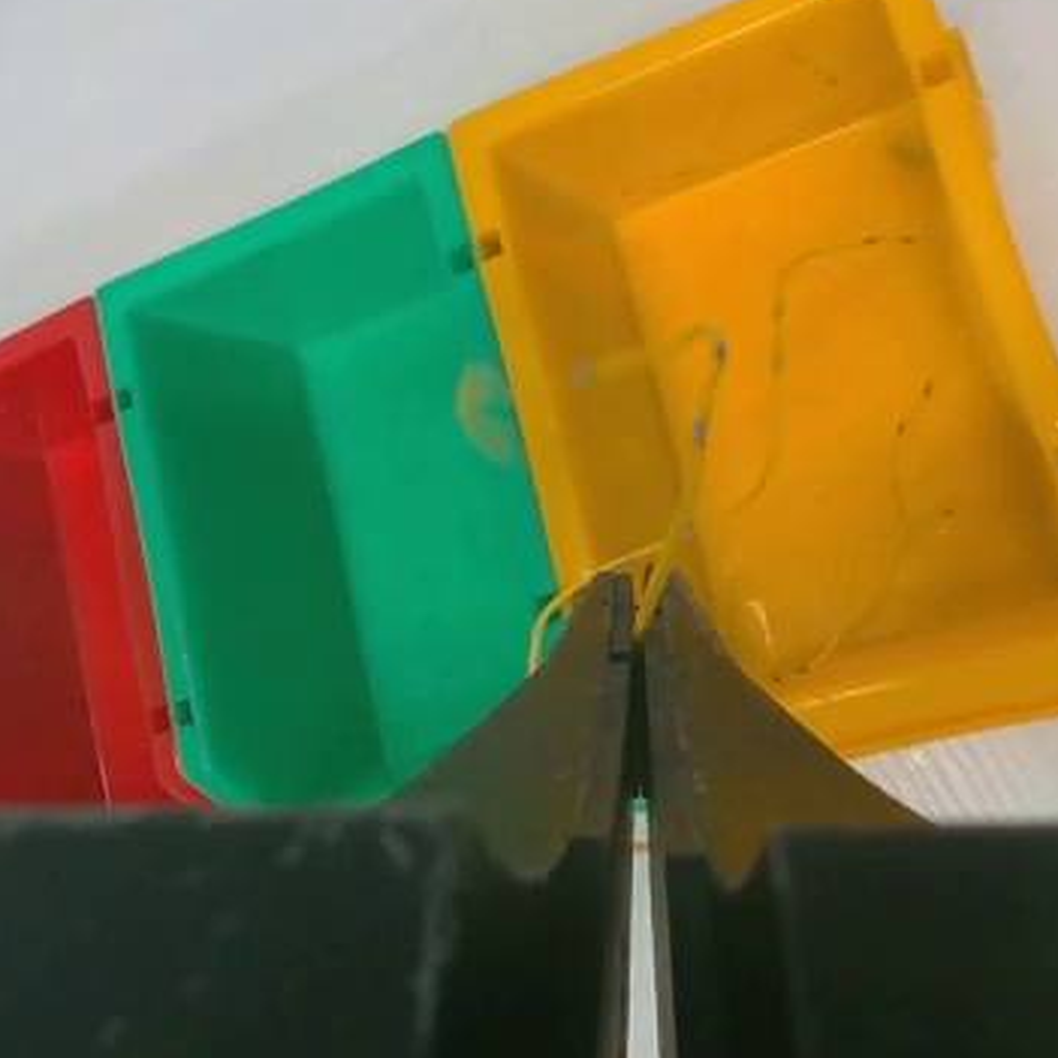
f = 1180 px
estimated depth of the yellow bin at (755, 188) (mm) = 339
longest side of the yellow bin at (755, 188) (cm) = 17.8
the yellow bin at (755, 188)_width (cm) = 11.6
